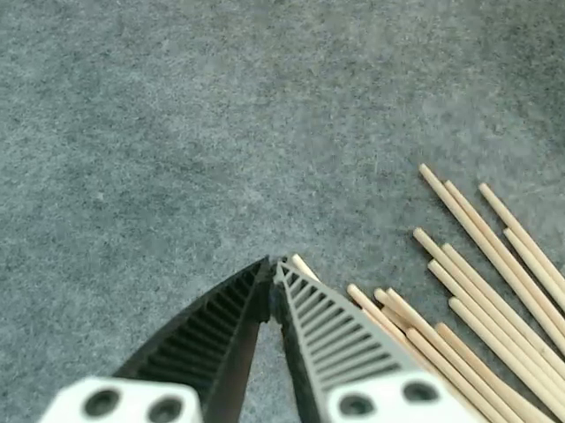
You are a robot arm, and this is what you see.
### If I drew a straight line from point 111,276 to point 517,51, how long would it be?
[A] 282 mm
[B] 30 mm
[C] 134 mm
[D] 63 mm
A

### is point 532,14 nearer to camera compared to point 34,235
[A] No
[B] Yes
A

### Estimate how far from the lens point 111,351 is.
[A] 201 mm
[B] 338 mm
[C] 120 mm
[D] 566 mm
A

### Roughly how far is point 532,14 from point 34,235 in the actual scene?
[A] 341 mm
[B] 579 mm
A

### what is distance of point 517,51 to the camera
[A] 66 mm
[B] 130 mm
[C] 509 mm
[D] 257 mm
D

